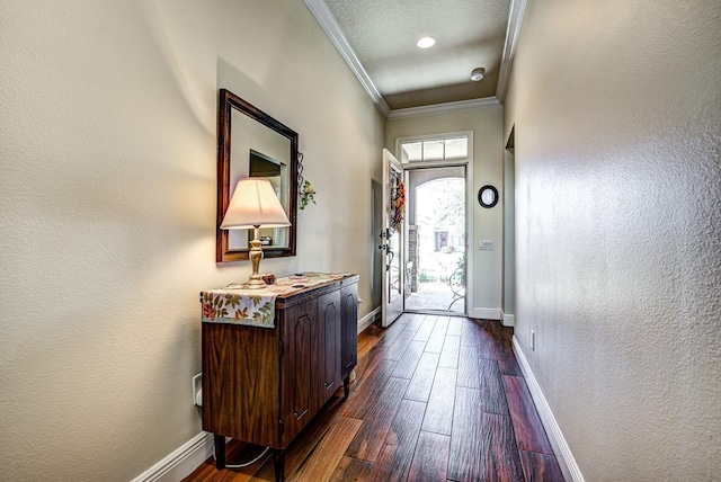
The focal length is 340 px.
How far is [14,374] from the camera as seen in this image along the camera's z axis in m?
0.96

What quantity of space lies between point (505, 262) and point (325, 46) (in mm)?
3228

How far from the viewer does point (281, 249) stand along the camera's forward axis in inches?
88.1

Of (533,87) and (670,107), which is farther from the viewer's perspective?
(533,87)

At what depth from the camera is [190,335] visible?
5.16 ft

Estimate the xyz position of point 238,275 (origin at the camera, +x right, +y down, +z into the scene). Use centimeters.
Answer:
(-67, 19, 186)

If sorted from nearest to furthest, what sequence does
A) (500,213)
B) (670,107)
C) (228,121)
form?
(670,107) → (228,121) → (500,213)

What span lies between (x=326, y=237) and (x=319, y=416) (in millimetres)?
1436

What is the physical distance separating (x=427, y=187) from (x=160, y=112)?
23.1 ft

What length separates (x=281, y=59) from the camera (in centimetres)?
228

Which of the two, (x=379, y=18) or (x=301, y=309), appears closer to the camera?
(x=301, y=309)

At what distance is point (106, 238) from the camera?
1.21m

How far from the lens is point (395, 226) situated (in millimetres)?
4504

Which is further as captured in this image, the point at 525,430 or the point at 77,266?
the point at 525,430

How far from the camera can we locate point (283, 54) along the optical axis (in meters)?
2.30

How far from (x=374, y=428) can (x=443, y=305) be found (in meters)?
3.78

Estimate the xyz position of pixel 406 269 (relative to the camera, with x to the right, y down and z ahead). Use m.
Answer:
(0.70, 0.44, 5.20)

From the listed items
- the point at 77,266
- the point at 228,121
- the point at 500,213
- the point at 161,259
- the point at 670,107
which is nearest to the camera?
the point at 670,107

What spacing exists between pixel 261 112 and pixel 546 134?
5.46 ft

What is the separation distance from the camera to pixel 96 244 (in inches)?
46.2

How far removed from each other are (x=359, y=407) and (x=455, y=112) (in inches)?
155

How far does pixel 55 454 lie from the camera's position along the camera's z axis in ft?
3.49

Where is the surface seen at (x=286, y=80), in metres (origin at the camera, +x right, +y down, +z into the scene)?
(-0.51, -1.12, 2.35)
